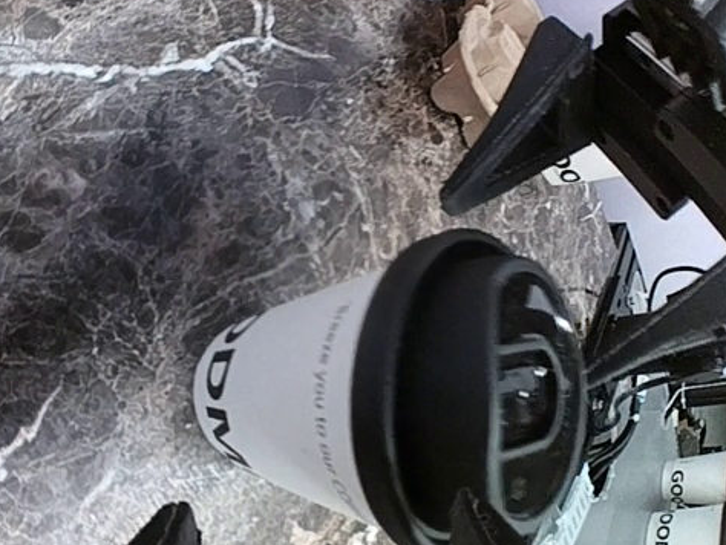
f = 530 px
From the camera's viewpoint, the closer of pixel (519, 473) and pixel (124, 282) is pixel (519, 473).
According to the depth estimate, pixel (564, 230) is 18.7 in from the camera.
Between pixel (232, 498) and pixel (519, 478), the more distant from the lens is pixel (232, 498).
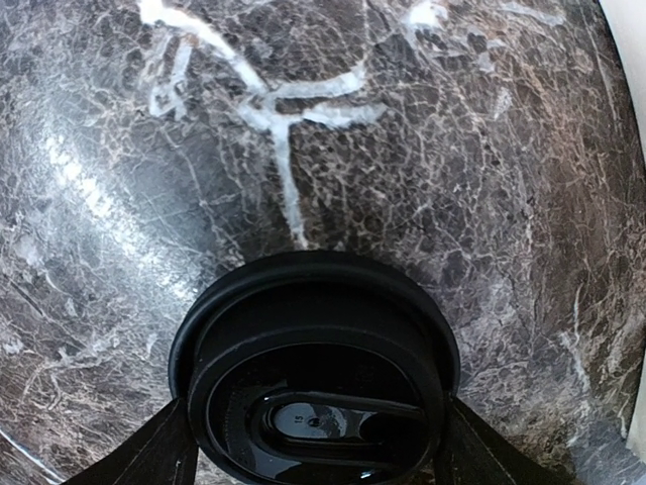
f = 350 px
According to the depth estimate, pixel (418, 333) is 3.3 in from the camera.
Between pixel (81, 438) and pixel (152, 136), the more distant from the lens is pixel (81, 438).
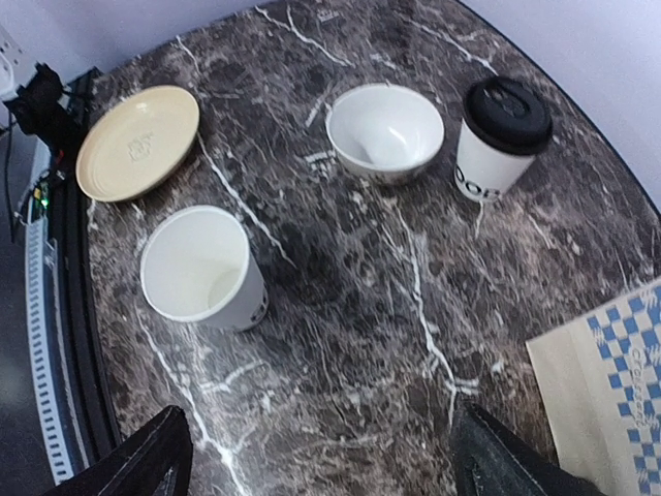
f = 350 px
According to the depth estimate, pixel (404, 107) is 14.1 in from the camera.
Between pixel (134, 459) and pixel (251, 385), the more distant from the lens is pixel (251, 385).
